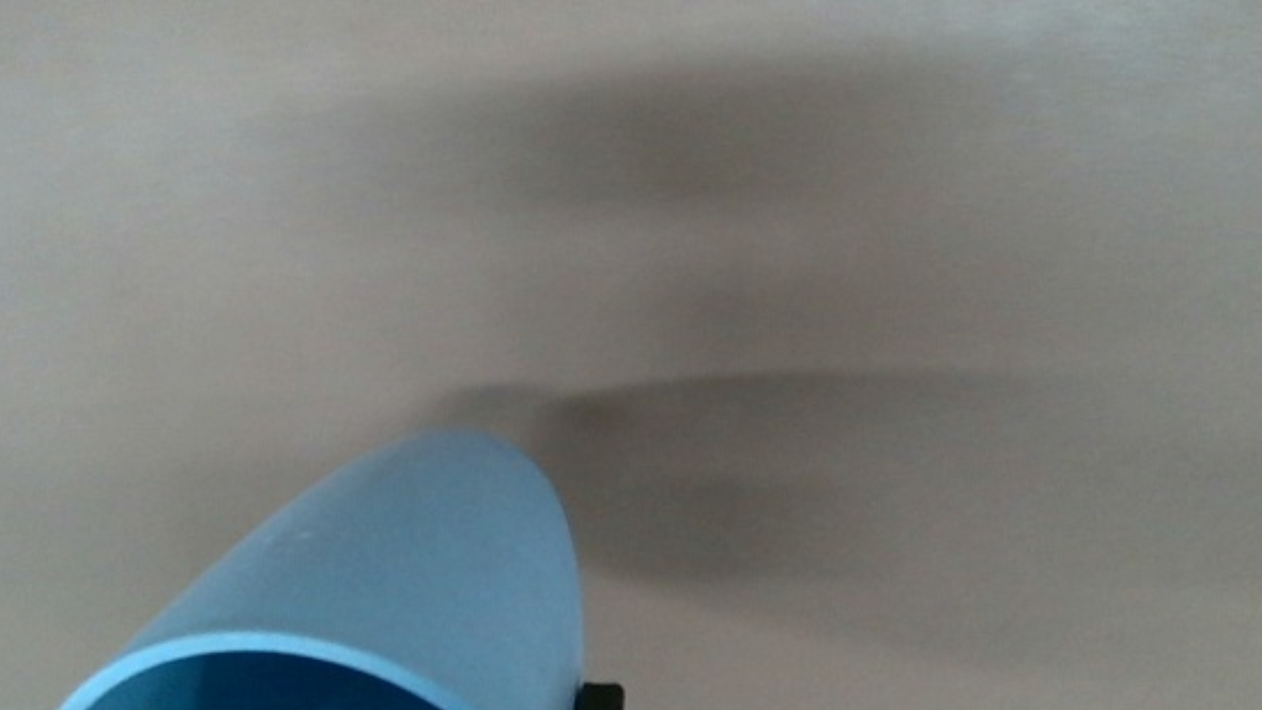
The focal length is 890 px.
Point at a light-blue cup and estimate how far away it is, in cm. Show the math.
Location: (382, 644)
Edge pixels: (113, 661), (574, 698)
Span in pixels = sqrt((574 - 113)^2 + (698 - 661)^2) = 462 px
Real span: about 6.6 cm
Depth = focal length * real span / span in pixels = 890 * 6.6 / 462 = 12.7 cm
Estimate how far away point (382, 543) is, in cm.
14.1
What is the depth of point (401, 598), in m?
0.128
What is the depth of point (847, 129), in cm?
19.9
